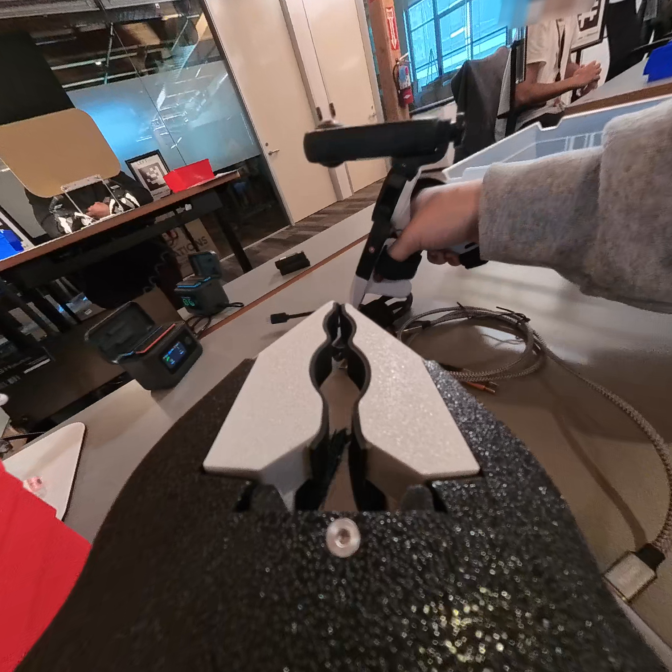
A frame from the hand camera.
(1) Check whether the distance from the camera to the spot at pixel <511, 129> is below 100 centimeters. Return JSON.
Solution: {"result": false}
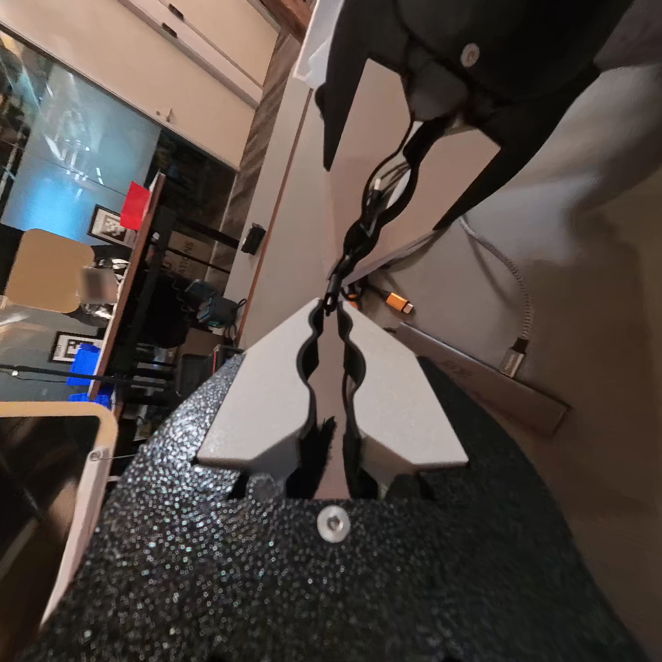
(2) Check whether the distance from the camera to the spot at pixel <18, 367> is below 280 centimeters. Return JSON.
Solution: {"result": true}
